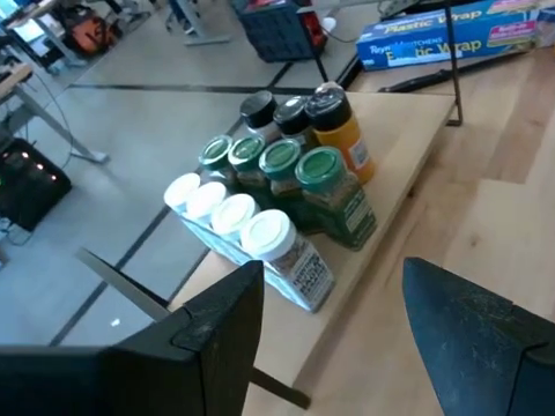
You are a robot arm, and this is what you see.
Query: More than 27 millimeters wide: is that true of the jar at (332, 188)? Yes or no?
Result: Yes.
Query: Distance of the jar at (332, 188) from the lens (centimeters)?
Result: 32.7
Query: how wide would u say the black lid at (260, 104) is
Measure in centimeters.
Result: 4.1
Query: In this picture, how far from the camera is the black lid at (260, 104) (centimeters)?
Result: 43.3
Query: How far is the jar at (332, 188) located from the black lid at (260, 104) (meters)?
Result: 0.165
